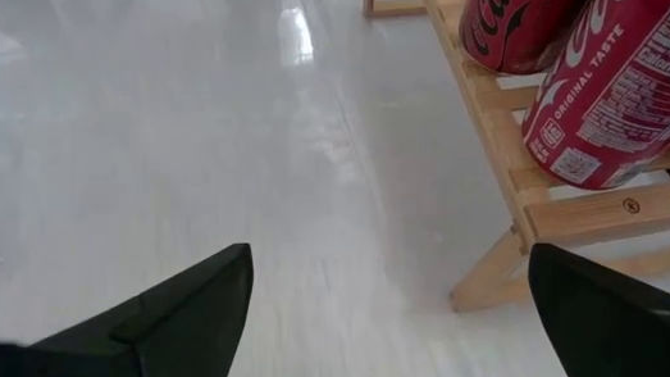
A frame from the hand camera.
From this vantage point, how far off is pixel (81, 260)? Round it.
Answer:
15 inches
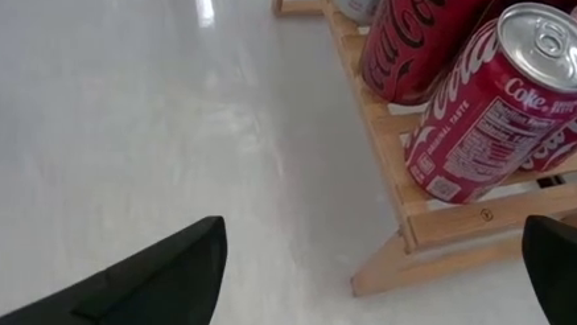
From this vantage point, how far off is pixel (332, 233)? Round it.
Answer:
18 inches
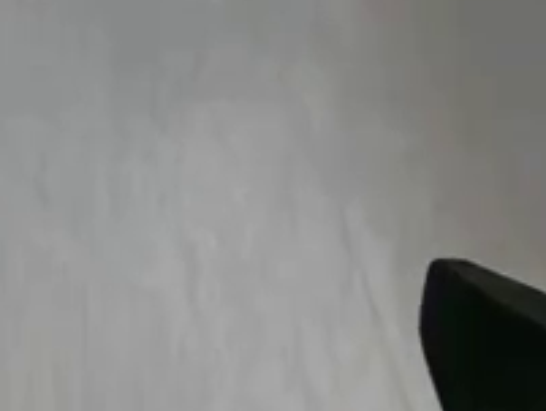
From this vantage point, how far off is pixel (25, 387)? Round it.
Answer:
13 inches
